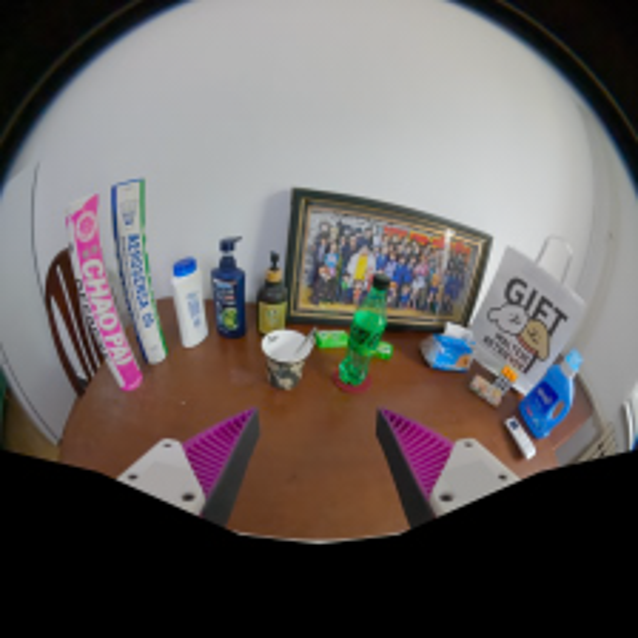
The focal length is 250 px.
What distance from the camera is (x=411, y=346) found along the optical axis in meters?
0.678

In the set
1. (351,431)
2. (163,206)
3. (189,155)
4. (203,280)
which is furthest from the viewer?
(203,280)

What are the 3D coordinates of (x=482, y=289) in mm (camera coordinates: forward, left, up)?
(801, -625, 111)

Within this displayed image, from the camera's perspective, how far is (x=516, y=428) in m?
0.428

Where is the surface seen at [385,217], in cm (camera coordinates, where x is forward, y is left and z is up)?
(59.4, -17.2, 26.0)

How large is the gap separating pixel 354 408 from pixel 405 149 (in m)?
0.658

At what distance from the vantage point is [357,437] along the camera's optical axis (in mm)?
426

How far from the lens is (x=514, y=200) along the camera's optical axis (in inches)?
23.90

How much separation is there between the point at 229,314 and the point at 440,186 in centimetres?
67.5

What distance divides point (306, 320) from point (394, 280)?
267mm

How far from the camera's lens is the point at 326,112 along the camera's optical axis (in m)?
0.459

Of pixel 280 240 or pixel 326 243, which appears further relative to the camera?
pixel 280 240

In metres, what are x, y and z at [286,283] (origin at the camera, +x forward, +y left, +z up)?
(0.621, 0.083, 0.087)

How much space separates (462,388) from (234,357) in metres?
0.577

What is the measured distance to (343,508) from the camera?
30.4cm

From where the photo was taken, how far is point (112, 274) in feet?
1.977

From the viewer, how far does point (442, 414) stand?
0.485m

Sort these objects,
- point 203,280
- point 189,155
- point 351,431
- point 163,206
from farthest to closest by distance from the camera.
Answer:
1. point 203,280
2. point 163,206
3. point 189,155
4. point 351,431

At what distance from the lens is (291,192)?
1.732 ft

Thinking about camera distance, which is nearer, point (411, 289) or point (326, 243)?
point (326, 243)

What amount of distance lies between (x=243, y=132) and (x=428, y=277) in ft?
2.124

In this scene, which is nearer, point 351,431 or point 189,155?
point 351,431

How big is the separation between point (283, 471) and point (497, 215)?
95.7 centimetres
